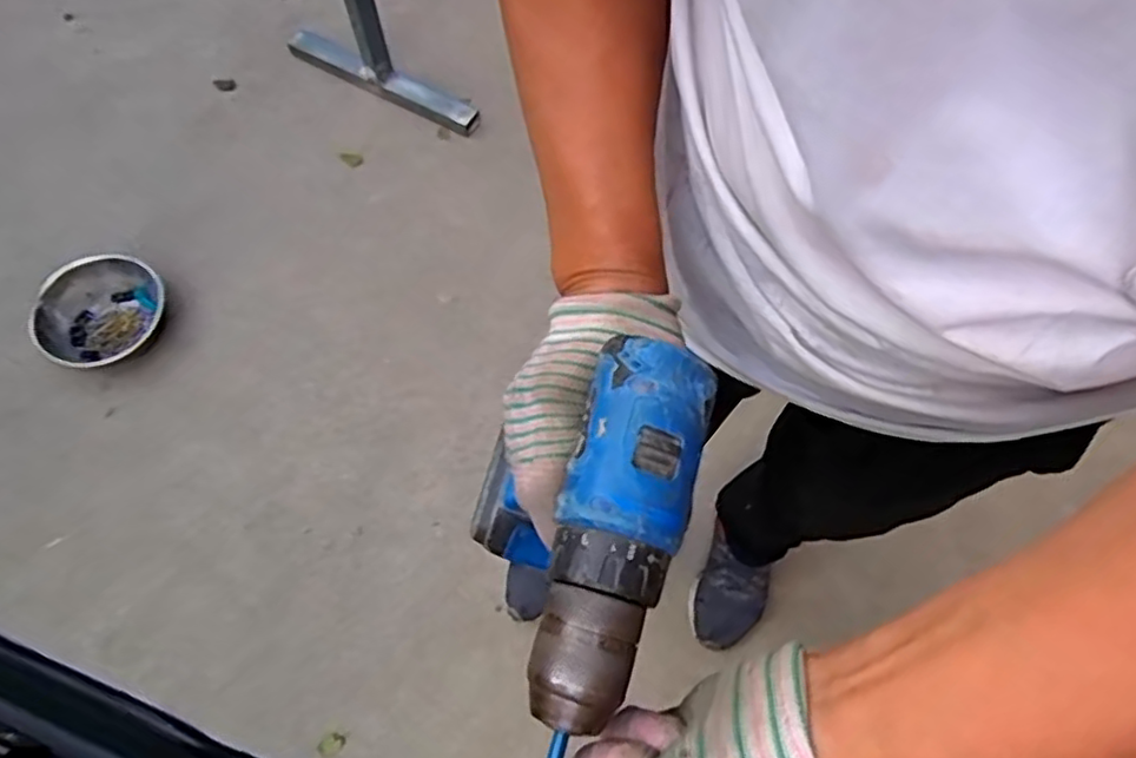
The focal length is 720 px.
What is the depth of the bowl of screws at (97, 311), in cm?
139.3
